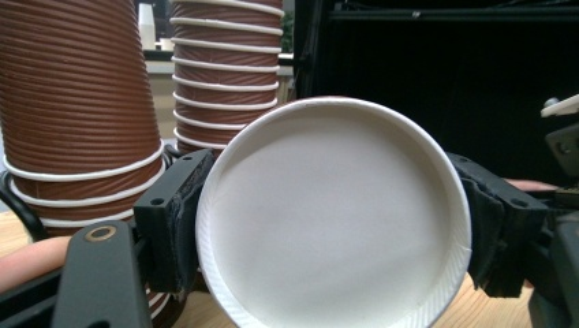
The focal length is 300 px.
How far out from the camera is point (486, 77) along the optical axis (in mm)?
1052

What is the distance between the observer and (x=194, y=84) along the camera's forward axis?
0.713 feet

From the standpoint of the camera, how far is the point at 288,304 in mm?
85

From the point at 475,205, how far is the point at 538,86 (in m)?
1.190

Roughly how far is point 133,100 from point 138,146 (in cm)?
2.8

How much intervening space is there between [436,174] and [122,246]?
80 mm

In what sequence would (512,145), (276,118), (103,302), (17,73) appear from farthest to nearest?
(512,145) → (17,73) → (276,118) → (103,302)

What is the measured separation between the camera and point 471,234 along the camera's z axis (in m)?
0.081

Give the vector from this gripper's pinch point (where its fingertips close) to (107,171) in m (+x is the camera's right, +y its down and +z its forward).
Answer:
(-0.113, 0.002, 0.056)

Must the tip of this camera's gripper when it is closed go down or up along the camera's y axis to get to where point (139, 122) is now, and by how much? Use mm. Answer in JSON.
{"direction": "up", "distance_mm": 27}

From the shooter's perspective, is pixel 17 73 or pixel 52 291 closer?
pixel 52 291

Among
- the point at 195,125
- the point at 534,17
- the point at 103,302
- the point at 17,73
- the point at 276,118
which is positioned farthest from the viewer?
the point at 534,17

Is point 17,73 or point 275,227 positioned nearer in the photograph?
point 275,227

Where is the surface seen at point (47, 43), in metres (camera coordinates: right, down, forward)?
(-0.117, -0.058, 0.142)

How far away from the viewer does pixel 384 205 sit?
85mm

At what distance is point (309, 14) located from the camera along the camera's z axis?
1.543m

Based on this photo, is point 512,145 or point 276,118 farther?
point 512,145

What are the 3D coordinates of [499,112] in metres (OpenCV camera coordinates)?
(0.741, -0.181, 1.039)

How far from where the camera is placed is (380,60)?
1.332 metres

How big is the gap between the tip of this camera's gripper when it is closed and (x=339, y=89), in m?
1.474

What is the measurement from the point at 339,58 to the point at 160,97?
3.073ft

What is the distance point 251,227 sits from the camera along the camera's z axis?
87 mm

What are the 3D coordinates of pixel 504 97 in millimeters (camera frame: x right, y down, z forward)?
(749, -231, 1023)

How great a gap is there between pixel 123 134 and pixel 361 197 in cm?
14.8

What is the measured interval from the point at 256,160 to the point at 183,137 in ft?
0.566

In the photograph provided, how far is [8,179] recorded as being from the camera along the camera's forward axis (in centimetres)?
16.9

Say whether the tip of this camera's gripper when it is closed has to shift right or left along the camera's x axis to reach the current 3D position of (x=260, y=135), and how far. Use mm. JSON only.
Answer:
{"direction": "left", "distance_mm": 18}
